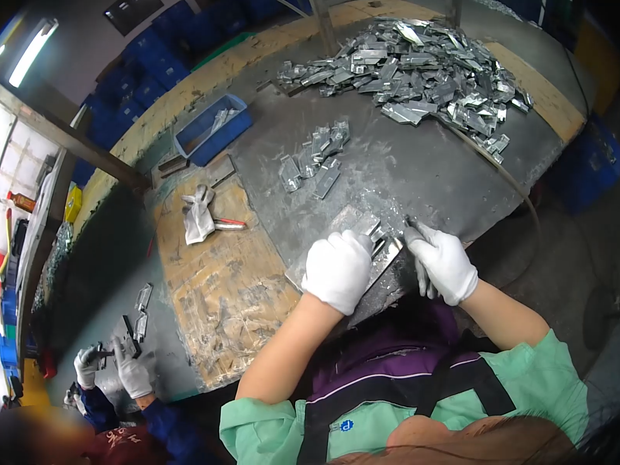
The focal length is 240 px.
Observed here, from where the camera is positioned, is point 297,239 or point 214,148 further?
point 214,148

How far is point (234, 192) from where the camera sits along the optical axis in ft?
1.665

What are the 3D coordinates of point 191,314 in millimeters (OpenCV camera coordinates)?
(-253, 172, 441)

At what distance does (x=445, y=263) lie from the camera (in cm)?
24.9

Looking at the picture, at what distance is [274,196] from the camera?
1.575ft

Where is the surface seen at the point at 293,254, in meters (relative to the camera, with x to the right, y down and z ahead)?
(-0.030, 0.039, 0.426)

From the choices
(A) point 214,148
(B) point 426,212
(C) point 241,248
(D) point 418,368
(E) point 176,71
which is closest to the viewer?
(D) point 418,368

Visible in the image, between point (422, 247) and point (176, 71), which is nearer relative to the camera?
point (422, 247)

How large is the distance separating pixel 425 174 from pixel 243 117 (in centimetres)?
44.8

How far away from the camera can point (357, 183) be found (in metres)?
0.442

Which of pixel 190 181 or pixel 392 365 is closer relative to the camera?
pixel 392 365

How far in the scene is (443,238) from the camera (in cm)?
26.7

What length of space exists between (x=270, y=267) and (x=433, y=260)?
0.928 feet

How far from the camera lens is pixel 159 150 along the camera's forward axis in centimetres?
66.6

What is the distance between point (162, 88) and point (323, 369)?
109.95 inches

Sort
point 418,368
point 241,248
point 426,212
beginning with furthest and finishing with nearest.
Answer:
1. point 241,248
2. point 426,212
3. point 418,368

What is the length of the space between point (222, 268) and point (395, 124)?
1.557ft

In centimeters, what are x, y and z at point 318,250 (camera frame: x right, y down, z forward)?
(1.1, 2.3, 29.8)

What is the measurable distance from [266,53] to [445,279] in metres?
0.914

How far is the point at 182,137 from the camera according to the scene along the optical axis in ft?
1.824

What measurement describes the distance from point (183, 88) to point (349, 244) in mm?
974

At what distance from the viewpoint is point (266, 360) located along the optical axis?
0.271 metres

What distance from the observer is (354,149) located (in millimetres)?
468
